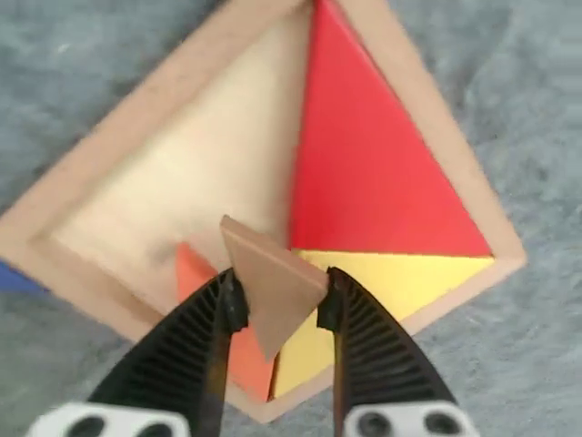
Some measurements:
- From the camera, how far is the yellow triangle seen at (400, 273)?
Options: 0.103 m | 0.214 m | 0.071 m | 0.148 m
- 0.148 m
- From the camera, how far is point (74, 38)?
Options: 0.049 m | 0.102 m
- 0.102 m
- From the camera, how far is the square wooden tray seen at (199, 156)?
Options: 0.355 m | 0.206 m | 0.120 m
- 0.120 m
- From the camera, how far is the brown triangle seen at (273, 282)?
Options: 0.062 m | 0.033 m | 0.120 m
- 0.120 m
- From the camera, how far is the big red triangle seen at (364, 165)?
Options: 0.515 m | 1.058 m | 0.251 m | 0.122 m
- 0.122 m
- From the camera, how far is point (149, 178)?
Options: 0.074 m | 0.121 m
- 0.121 m
